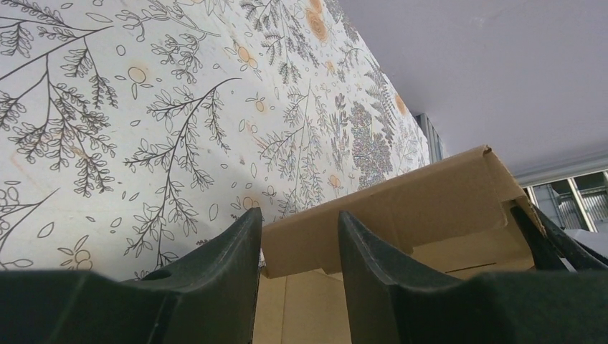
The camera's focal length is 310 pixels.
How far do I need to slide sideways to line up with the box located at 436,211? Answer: Best guess: 5.5 centimetres to the right.
